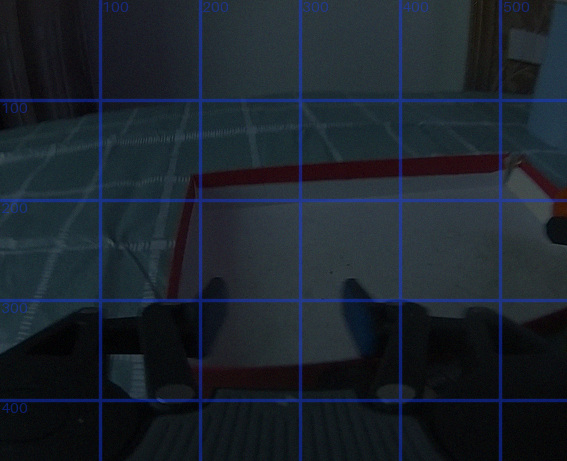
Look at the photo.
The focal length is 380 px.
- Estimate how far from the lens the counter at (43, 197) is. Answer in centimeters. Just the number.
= 33.9
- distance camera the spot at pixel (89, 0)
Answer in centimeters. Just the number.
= 95.0
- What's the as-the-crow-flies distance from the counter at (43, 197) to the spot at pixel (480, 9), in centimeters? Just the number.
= 105.0
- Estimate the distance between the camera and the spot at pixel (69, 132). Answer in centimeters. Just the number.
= 49.3
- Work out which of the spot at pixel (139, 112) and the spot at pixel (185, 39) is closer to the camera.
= spot at pixel (139, 112)
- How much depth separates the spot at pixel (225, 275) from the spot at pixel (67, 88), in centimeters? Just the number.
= 79.1
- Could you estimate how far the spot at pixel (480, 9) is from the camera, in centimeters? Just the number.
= 77.8
